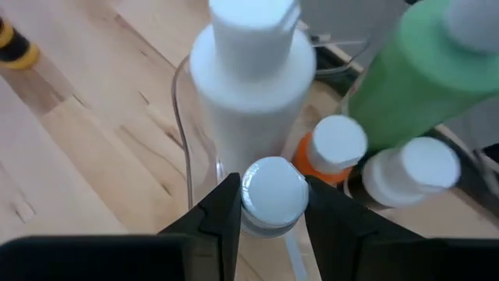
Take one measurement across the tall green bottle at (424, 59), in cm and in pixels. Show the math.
Physical size ≈ 4.8 cm
Edges: (402, 18), (454, 115)
Size in pixels = √((454 - 402)² + (115 - 18)²) = 110 px
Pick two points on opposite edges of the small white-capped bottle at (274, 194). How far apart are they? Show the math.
Physical size ≈ 3.1 cm
Edges: (274, 237), (275, 157)
Size in pixels = √((275 - 274)² + (237 - 157)²) = 80 px
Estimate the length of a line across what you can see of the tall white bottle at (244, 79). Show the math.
Physical size ≈ 4.6 cm
Edges: (200, 94), (314, 58)
Size in pixels = √((314 - 200)² + (94 - 58)²) = 120 px
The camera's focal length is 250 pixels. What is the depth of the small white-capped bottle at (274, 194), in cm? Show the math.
Depth = focal length · physical size / size in pixels = 250 · 3.1 / 80 = 9.7 cm
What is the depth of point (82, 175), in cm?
22.2
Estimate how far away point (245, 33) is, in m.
0.072
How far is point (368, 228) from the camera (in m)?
0.062
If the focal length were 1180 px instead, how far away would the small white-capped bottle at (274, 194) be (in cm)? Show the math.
Depth = focal length · physical size / size in pixels = 1180 · 3.1 / 80 = 45.7 cm
